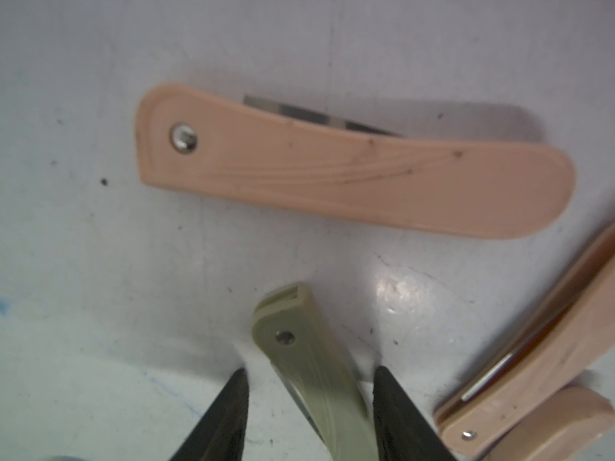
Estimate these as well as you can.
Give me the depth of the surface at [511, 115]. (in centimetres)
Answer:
Approx. 6.3 cm.
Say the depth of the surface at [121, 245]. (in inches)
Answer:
Approx. 2.8 in.
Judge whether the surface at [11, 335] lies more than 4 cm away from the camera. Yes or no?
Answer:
Yes.
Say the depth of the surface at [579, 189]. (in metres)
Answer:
Approx. 0.071 m.
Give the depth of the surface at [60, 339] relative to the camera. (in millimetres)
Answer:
Approx. 82 mm.
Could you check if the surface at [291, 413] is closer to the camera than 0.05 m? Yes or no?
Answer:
No.
